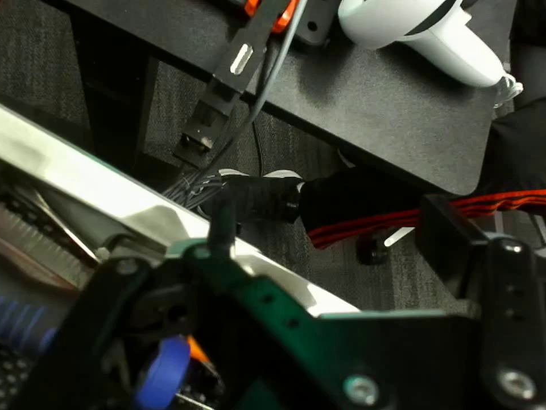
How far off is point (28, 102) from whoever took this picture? 1.02 meters
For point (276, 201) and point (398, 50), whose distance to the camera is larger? Point (276, 201)
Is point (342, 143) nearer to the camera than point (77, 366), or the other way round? Point (77, 366)
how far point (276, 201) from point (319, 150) 0.27 meters
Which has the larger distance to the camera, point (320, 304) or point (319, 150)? Point (319, 150)
